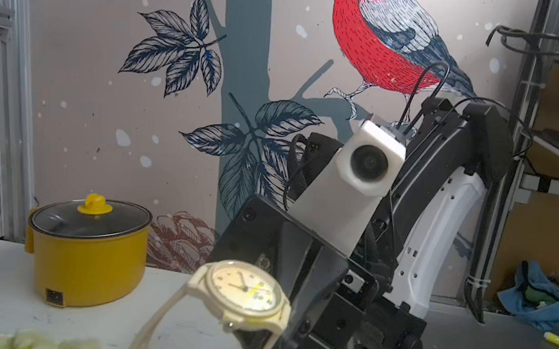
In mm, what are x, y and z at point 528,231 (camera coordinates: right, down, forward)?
(576, 123, 710)

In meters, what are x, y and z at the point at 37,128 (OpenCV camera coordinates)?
(-0.499, -0.087, 0.843)

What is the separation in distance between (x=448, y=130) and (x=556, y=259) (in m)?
0.616

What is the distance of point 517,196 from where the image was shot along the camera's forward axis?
2.170 ft

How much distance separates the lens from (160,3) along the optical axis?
0.713m

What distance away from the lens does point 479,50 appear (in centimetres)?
64.2

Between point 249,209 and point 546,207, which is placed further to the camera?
point 546,207

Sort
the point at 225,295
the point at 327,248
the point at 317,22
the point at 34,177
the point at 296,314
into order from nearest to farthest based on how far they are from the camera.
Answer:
the point at 225,295 < the point at 296,314 < the point at 327,248 < the point at 317,22 < the point at 34,177

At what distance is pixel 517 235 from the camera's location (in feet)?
2.343

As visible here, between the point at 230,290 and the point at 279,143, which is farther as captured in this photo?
the point at 279,143

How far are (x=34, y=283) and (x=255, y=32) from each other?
0.573m

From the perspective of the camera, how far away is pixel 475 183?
422 millimetres

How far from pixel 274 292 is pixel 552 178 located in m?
0.771

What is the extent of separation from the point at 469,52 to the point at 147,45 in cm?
62.9

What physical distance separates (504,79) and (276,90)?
466 mm

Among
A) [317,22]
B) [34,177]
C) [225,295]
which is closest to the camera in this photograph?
[225,295]

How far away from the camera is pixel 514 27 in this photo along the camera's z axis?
0.629 meters

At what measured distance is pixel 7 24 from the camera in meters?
0.776

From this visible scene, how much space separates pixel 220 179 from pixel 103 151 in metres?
0.249

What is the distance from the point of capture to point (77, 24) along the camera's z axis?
0.770 metres

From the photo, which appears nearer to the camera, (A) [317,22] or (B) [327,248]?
(B) [327,248]

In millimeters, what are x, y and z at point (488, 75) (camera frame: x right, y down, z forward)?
(425, -189, 650)

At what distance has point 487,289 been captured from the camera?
0.756 m
